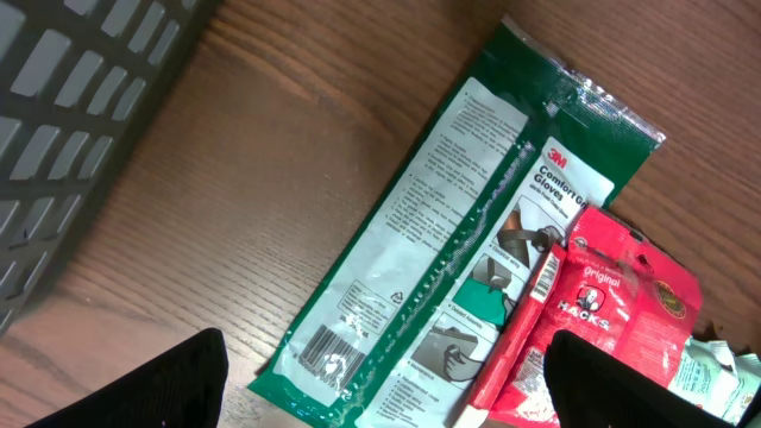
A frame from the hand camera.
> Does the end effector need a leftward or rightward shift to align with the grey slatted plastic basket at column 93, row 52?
left
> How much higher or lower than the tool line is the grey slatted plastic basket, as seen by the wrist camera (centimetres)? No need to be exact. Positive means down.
-6
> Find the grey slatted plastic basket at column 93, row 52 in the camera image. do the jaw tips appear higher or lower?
lower
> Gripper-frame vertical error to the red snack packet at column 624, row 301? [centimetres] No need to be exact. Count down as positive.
9
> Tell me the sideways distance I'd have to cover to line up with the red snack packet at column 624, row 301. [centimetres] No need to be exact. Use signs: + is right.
16
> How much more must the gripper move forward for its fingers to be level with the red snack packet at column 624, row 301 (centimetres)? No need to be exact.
13
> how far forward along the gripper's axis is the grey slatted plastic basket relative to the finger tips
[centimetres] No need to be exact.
10
